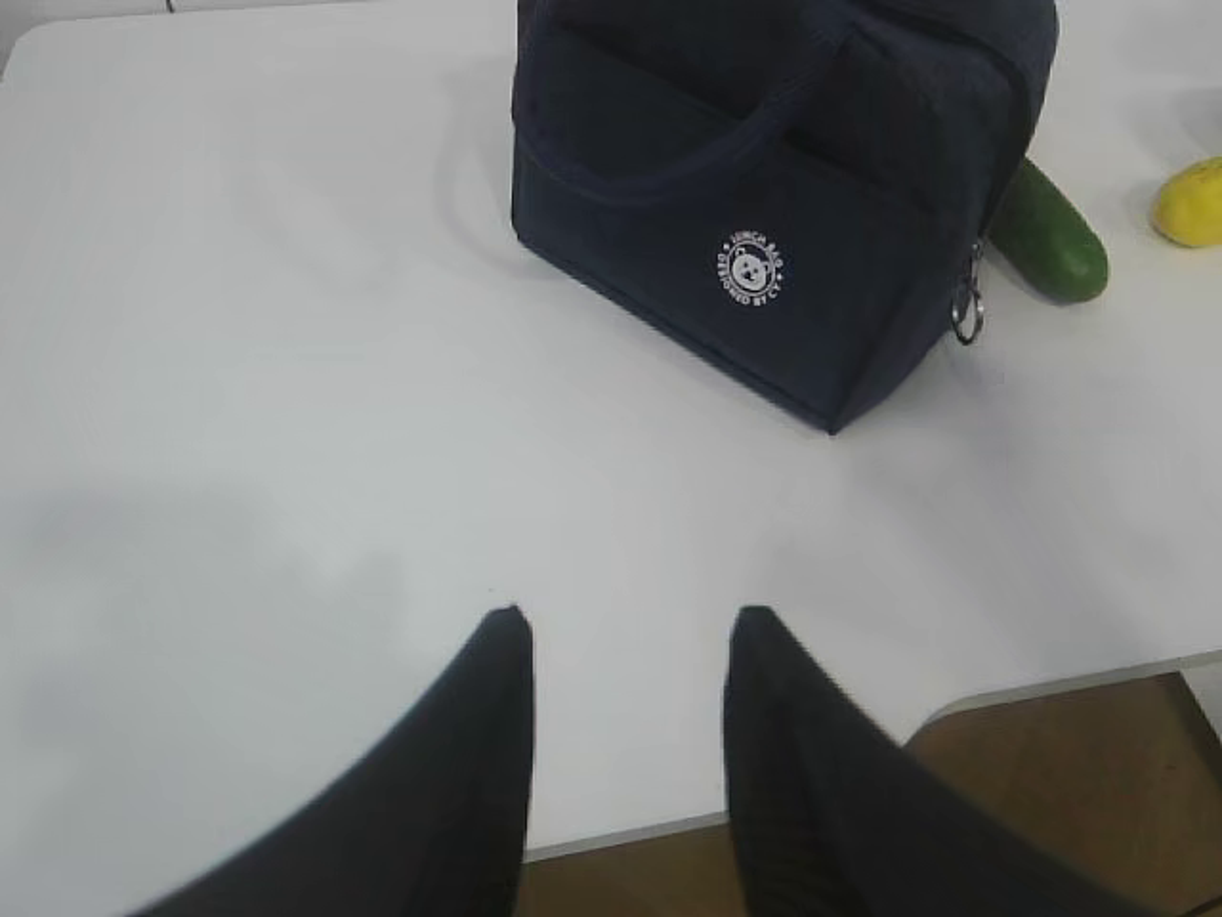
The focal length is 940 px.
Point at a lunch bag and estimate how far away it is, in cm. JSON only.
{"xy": [774, 176], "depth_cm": 37.3}
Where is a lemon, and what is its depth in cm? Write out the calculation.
Location: (1190, 199)
Opposite edges: (1187, 169), (1187, 245)
Span in the image = 245 - 169 = 76 px
Physical span ≈ 4.3 cm
Depth = focal length × physical span / span in the image = 940 × 4.3 / 76 = 53.2 cm
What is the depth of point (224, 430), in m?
0.437
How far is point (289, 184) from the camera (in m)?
0.545
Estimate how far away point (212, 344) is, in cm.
46.8
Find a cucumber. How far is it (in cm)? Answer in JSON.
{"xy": [1037, 230], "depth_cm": 50.2}
